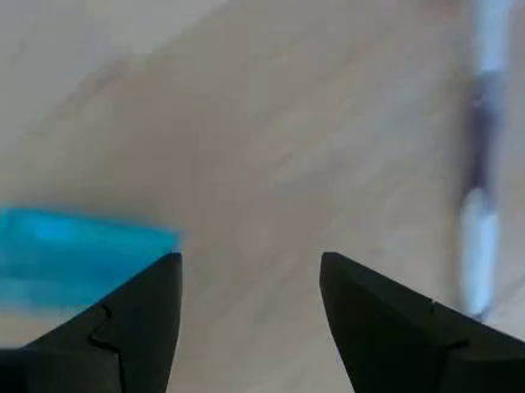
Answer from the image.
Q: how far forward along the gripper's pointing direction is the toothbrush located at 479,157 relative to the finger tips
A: Around 78mm
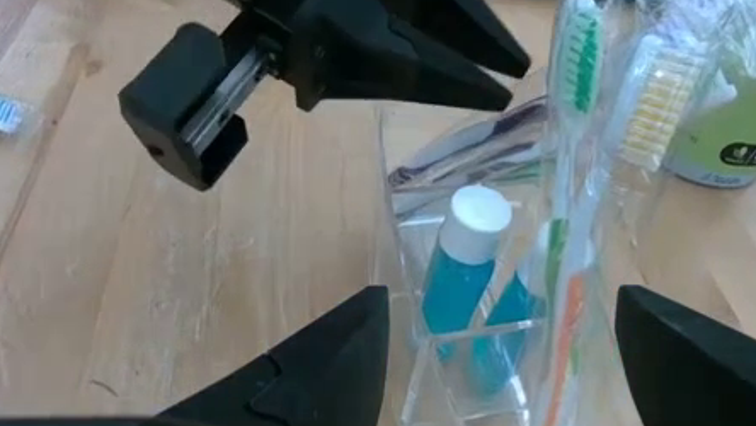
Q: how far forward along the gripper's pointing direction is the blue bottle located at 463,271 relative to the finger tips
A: Around 78mm
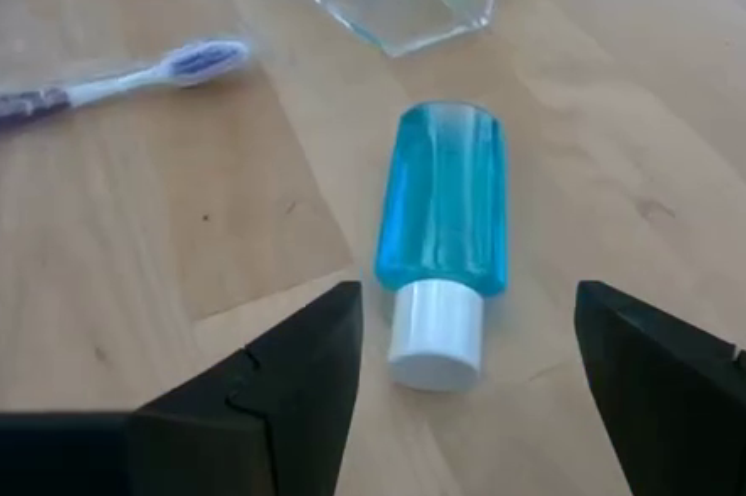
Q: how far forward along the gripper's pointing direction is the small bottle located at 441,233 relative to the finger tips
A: Around 33mm
